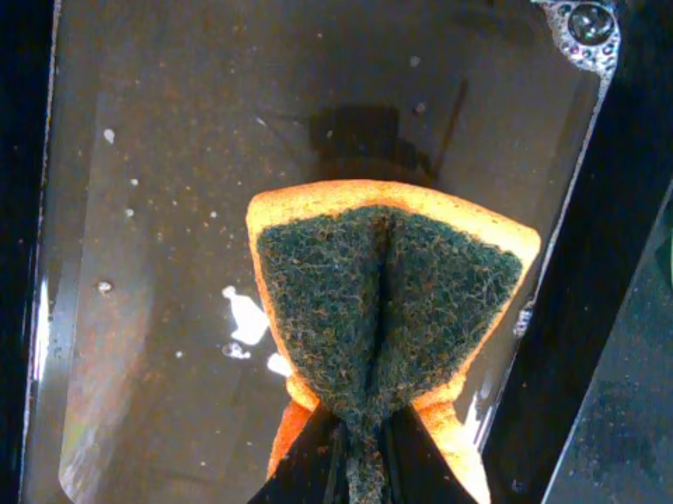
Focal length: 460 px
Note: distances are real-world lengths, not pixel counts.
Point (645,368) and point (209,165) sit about 17.3cm from each other.
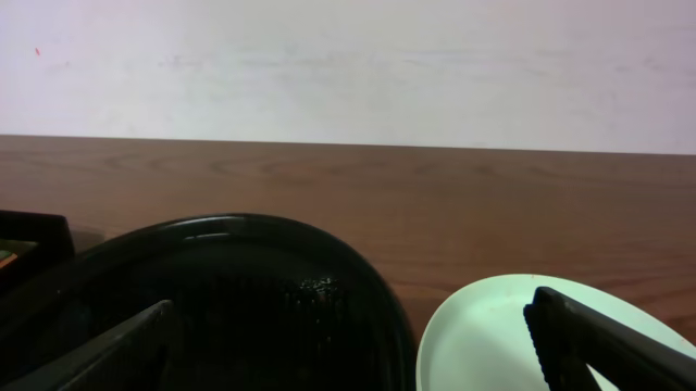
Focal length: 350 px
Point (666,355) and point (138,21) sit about 71.9cm from each other.
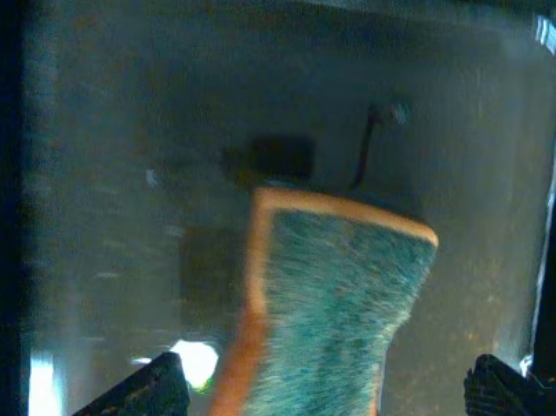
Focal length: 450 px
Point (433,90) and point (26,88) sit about 12.4cm from each other.
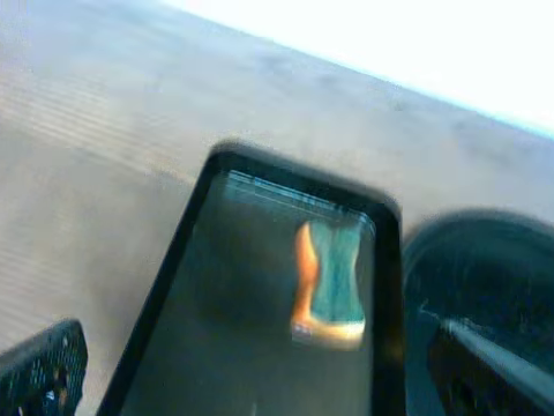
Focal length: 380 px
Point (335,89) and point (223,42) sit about 17.4cm from each other.
